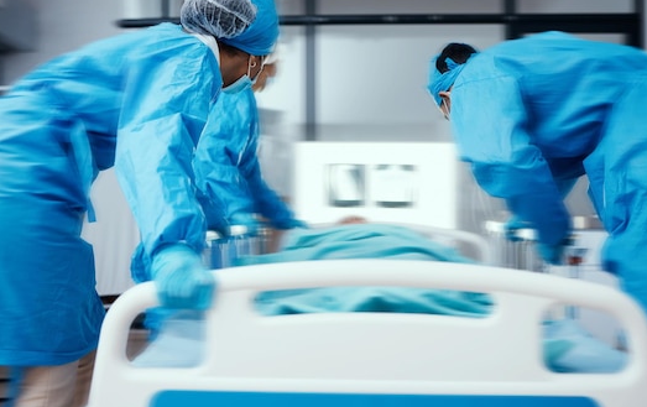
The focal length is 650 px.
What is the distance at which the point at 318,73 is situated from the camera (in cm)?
425

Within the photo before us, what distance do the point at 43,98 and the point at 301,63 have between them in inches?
123

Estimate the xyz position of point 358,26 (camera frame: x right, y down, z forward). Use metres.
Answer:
(0.22, -1.14, 4.20)

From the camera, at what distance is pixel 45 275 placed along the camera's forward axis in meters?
1.15

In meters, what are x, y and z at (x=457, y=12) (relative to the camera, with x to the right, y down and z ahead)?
(0.86, -1.23, 4.17)

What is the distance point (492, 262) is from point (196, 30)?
1.21 metres

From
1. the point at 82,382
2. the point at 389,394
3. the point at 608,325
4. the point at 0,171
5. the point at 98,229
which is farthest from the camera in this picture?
the point at 98,229

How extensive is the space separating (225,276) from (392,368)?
231mm

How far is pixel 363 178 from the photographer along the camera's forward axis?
310 cm

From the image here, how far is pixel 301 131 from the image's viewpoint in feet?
13.9

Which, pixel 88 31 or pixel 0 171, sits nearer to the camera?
pixel 0 171

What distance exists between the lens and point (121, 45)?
3.97ft

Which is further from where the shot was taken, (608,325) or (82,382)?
(608,325)

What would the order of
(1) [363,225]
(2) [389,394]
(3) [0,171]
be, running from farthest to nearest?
(1) [363,225] → (3) [0,171] → (2) [389,394]

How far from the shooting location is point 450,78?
1.68m

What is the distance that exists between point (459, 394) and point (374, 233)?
0.90 metres

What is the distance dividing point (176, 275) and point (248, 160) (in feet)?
4.80

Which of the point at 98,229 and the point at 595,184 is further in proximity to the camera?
the point at 98,229

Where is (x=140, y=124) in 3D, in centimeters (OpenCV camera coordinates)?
(-29, -13, 103)

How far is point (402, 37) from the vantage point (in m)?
4.18

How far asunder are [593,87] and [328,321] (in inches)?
31.0

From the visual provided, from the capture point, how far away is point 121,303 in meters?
0.81

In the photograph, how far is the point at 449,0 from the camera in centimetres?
422
